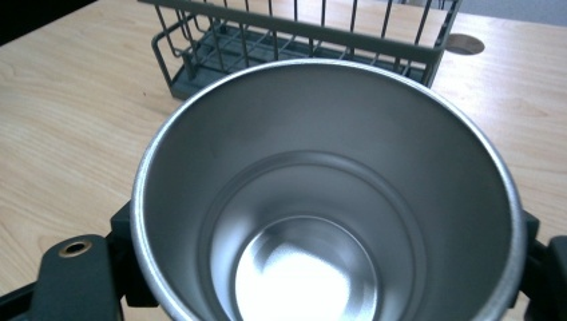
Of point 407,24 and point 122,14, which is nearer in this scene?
point 407,24

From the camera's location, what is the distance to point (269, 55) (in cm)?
28.0

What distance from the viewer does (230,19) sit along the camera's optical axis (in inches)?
7.78

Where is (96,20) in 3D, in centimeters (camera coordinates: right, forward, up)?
(-28.1, 43.6, 21.1)

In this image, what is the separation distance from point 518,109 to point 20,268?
414mm

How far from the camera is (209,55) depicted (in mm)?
292

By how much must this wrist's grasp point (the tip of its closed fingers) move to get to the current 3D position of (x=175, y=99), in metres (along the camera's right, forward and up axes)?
(-0.119, 0.187, 0.069)

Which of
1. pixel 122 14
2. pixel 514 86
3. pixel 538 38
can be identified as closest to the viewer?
pixel 514 86

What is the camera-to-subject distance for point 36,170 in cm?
24.8

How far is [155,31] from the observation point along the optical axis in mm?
402

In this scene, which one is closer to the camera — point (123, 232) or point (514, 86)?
point (123, 232)

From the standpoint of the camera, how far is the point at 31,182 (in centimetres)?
24.0

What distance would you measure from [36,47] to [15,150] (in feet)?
0.690

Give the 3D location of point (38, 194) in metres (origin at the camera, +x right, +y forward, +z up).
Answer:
(-0.196, 0.231, -0.028)

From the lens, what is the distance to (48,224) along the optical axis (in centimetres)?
21.3

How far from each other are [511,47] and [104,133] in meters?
0.445

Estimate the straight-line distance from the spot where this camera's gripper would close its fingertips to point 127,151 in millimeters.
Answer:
206

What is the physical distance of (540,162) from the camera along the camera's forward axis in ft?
0.736

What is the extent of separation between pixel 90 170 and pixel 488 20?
48.6 cm

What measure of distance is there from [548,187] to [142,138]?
329 mm

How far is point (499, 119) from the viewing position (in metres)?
0.257

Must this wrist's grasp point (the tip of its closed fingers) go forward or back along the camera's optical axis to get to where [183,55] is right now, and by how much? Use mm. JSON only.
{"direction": "forward", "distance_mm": 155}

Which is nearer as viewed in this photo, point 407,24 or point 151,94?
point 151,94

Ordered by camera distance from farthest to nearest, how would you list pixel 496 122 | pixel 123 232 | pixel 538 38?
pixel 538 38
pixel 496 122
pixel 123 232

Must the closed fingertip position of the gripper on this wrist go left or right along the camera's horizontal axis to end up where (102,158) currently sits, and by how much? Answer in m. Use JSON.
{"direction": "left", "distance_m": 0.167}

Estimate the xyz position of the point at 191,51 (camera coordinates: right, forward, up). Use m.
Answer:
(-0.089, 0.284, 0.107)

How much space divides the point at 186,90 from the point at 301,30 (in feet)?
0.498
